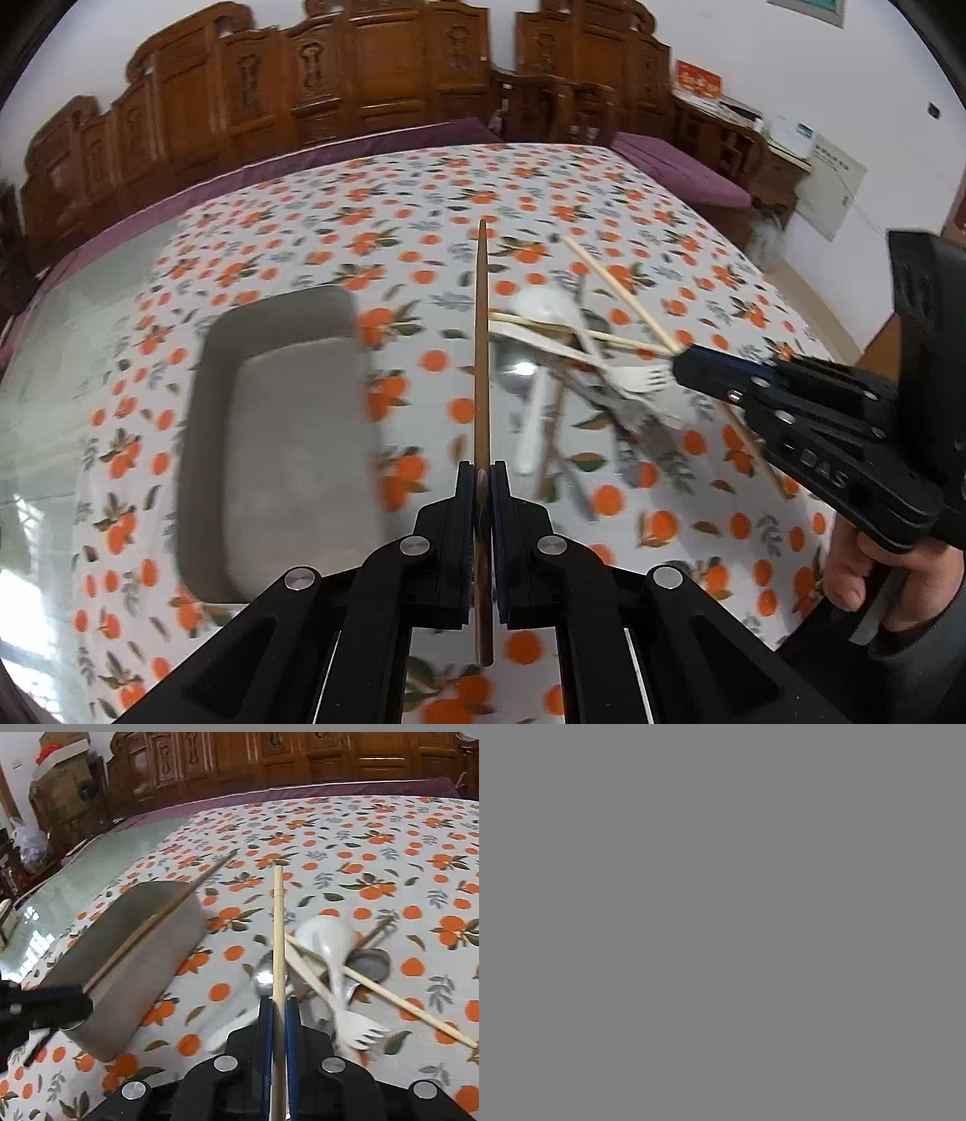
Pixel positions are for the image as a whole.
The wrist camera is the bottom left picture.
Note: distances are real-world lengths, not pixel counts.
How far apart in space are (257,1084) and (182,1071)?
0.162 meters

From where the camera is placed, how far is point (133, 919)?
1.267 ft

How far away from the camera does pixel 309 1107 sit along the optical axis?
6.4cm

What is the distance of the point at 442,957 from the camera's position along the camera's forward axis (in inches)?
8.25

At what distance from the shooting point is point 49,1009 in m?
0.134

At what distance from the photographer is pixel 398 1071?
0.156m

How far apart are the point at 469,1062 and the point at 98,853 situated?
39.45 inches

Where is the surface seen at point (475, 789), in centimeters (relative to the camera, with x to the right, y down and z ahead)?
(66.9, -41.6, 57.9)

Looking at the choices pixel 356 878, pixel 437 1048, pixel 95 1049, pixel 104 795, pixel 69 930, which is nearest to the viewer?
pixel 437 1048

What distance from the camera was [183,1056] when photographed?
0.221 m

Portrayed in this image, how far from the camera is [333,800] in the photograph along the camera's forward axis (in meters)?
0.588

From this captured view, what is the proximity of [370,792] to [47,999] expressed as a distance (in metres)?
1.087

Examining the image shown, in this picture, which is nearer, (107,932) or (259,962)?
(259,962)

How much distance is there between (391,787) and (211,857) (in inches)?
32.34

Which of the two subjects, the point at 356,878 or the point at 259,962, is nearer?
the point at 259,962

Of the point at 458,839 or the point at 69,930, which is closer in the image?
the point at 458,839

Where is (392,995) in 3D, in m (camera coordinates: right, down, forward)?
(0.113, 0.052, 0.195)

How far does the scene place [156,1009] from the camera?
0.890ft

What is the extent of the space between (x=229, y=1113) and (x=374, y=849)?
1.310ft

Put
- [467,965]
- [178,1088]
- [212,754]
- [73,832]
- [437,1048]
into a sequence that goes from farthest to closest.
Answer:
[73,832]
[212,754]
[467,965]
[437,1048]
[178,1088]

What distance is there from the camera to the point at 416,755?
883 millimetres

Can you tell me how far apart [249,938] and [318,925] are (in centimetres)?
8.7

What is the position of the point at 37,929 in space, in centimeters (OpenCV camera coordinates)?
(-47.6, 0.2, 57.1)
